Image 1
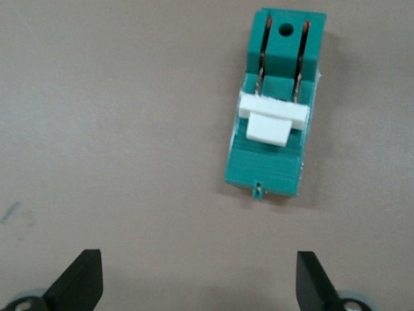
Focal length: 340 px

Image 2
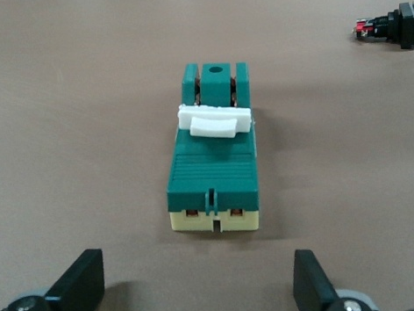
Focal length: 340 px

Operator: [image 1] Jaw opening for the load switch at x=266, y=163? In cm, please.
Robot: 4.2 cm
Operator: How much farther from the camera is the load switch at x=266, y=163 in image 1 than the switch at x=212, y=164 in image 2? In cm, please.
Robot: 2.9 cm
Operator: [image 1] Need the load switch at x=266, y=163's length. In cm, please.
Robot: 11.3 cm
